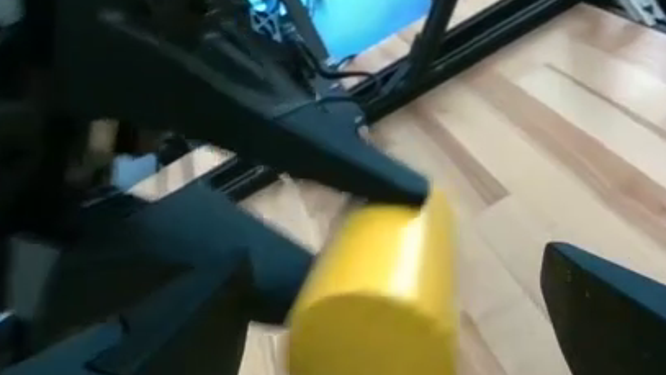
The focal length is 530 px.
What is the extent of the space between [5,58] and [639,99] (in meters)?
0.501

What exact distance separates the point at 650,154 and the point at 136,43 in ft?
1.431

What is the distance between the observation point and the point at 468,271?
42.1cm

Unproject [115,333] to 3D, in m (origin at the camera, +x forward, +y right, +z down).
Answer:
(0.070, -0.028, 0.019)

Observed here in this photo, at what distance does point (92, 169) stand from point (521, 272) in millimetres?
342

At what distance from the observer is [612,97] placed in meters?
0.487

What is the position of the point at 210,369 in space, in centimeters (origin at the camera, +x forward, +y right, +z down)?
(8.4, -1.9, 2.8)

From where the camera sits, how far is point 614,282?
8.3cm

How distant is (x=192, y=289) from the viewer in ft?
0.278

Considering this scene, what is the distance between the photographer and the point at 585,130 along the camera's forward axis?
0.472 m

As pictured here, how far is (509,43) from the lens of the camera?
630mm

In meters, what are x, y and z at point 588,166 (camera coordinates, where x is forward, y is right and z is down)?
(0.442, 0.217, -0.018)

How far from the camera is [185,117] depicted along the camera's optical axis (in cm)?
10.7

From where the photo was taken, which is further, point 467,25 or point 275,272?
point 467,25

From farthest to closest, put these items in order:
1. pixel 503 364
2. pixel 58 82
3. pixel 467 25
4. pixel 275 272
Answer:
pixel 467 25 > pixel 503 364 > pixel 275 272 > pixel 58 82

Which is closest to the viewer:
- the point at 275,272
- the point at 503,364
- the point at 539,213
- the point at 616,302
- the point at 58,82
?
the point at 616,302

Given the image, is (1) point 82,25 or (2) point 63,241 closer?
(1) point 82,25

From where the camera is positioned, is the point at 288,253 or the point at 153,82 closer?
the point at 153,82

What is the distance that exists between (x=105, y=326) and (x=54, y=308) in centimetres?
5.5

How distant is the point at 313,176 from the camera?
0.361ft

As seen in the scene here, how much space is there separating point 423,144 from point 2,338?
474mm

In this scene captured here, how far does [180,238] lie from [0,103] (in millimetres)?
48

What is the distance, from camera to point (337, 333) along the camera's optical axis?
0.283ft
